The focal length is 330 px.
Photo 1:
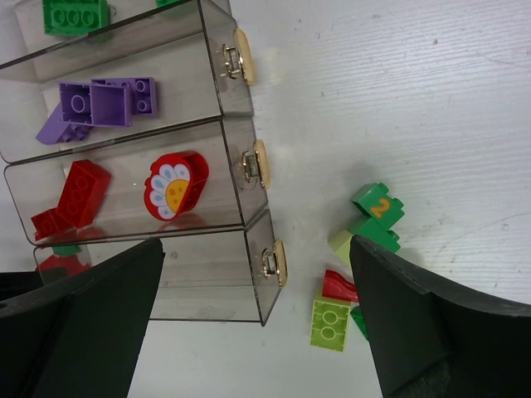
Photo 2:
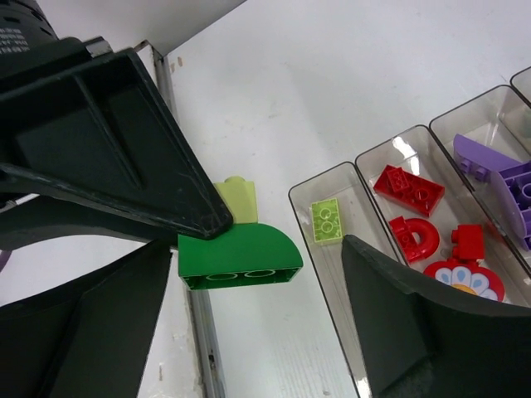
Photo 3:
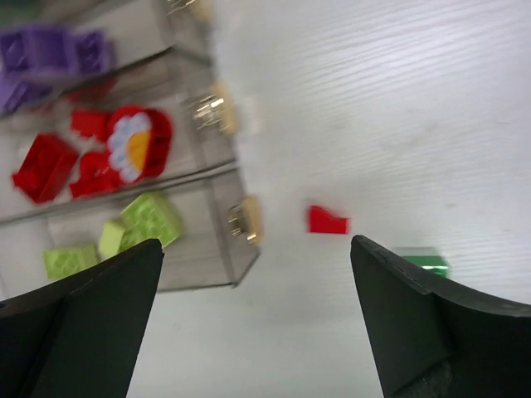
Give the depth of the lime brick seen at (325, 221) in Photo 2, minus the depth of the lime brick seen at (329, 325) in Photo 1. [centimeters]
8.7 centimeters

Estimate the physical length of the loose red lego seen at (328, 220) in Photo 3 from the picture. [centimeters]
3.6 centimeters

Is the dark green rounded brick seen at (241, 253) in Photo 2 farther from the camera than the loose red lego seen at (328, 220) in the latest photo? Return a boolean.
false

